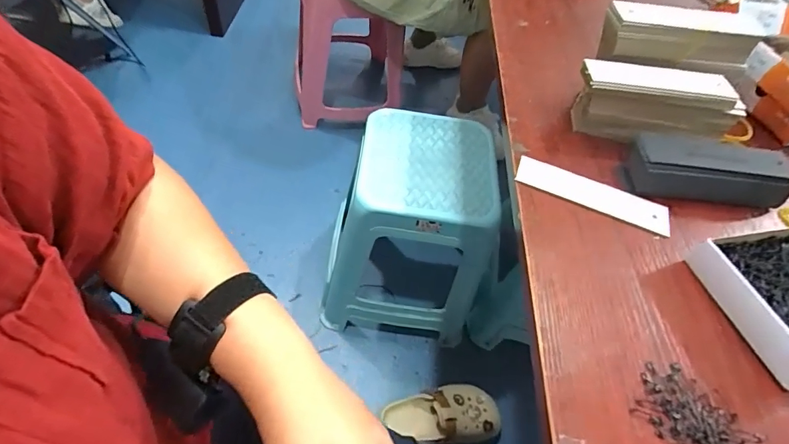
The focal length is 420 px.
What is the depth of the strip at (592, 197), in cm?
35.8
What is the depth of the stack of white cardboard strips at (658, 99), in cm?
39.0
